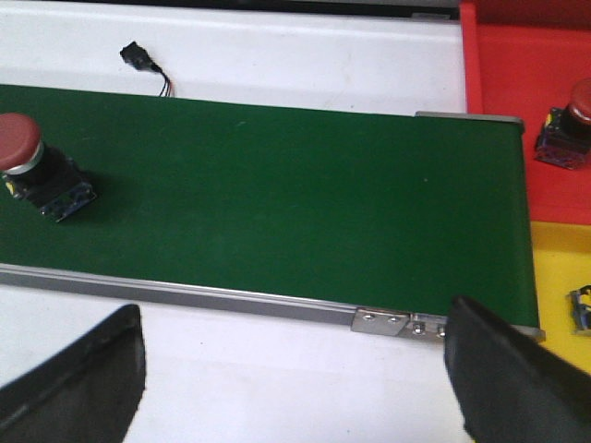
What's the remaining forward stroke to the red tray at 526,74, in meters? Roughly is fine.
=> Around 0.35 m forward.
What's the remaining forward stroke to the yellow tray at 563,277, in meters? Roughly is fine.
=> Around 0.21 m forward.
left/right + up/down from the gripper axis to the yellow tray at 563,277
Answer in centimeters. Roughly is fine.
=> In the gripper's own frame, pointing the fingers straight at the yellow tray at 563,277 calls for a shift of 20 cm right and 10 cm down.
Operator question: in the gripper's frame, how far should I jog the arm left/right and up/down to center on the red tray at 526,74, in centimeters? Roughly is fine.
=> To line the gripper up with the red tray at 526,74 in its own frame, it should move 22 cm right and 4 cm up.
